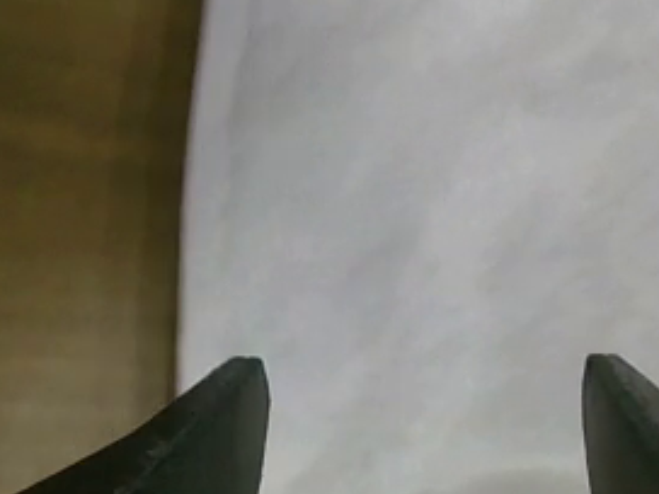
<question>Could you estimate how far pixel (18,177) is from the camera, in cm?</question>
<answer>21.6 cm.</answer>
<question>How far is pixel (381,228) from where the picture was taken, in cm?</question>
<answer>24.3 cm.</answer>
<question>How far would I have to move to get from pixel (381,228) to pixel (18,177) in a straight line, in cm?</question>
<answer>8.7 cm.</answer>
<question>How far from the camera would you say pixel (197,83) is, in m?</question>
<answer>0.222 m.</answer>
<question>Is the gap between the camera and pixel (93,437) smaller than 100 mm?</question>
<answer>No.</answer>
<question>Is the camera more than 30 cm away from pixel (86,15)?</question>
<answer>No.</answer>
